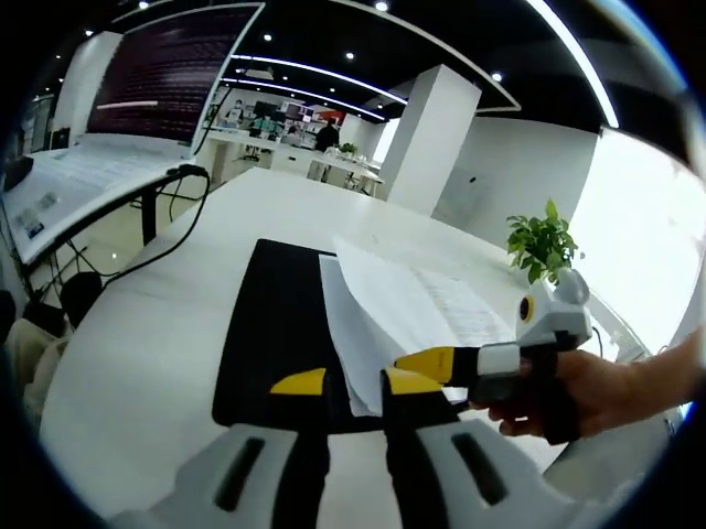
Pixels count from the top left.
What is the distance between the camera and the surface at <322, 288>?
32.9 centimetres
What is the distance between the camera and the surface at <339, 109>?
578.7 centimetres
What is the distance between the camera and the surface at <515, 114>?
240.9 centimetres
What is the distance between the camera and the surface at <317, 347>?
23.2 centimetres
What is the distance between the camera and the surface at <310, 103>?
552.5 centimetres
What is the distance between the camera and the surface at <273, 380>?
17.9 centimetres
